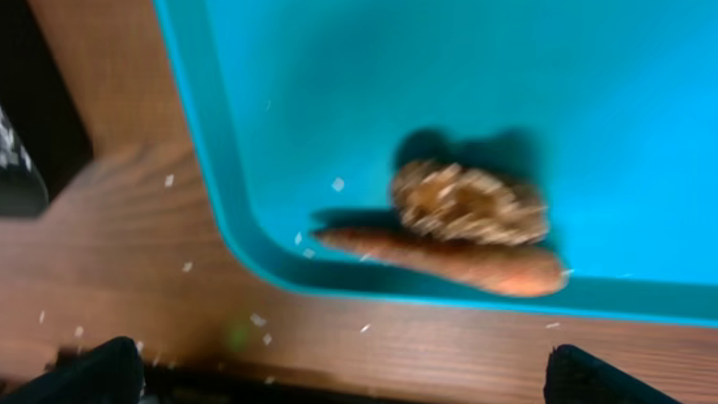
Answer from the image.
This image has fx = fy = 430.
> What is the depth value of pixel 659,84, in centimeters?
Maybe 16.7 cm.
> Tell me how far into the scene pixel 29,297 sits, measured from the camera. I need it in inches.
Depth: 12.7 in.
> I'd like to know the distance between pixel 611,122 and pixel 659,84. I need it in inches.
It comes to 0.8 in.
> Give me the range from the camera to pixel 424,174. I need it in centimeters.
It's roughly 18.9 cm from the lens.
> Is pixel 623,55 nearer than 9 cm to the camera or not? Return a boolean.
False
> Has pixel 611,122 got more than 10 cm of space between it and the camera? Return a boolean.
True
